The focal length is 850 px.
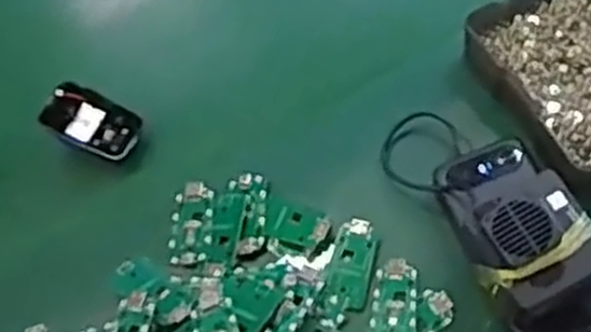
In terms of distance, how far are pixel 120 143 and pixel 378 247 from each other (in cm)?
22.4

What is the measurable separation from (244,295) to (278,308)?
0.027m

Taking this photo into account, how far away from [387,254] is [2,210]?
0.988 ft

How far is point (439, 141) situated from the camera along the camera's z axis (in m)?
0.639

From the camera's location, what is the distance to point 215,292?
61.2 centimetres

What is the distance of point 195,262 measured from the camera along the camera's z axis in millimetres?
637

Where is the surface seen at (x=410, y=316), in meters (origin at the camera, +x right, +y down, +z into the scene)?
(0.080, 0.106, 0.593)

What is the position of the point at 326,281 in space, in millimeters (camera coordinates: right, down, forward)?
(22, 82, 609)

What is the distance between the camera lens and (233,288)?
0.610 m

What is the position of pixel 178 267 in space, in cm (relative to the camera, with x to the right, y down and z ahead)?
(-8.2, 7.4, 63.7)

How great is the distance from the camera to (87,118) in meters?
0.704

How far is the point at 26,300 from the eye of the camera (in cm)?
65.5

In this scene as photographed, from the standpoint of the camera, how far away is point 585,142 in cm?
60.3

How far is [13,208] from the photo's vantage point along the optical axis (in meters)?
0.701

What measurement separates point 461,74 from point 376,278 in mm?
203

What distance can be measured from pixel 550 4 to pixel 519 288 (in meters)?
0.261

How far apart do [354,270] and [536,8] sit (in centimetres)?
25.7

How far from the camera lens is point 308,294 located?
602mm
